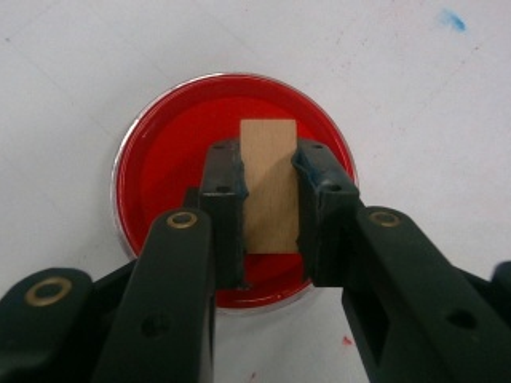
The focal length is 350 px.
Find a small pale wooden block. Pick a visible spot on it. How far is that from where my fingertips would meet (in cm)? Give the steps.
Where the fingertips would meet: at (263, 176), depth ≈ 10.8 cm
Small pale wooden block: at (267, 134), depth ≈ 9.8 cm
Ahead = object depth - fingertip depth = 9.8 - 10.8 = -1.0 cm
Right of the fingertips ≈ 0.1 cm
Down from the fingertips ≈ -1.1 cm
Distance = sqrt(ahead^2 + right^2 + down^2) = sqrt((-1.0)^2 + 0.1^2 + (-1.1)^2) = 1.5 cm
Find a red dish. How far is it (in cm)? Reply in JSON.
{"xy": [194, 115], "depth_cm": 11.3}
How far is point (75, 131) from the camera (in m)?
0.121
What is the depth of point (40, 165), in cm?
11.8
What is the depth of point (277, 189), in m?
0.098
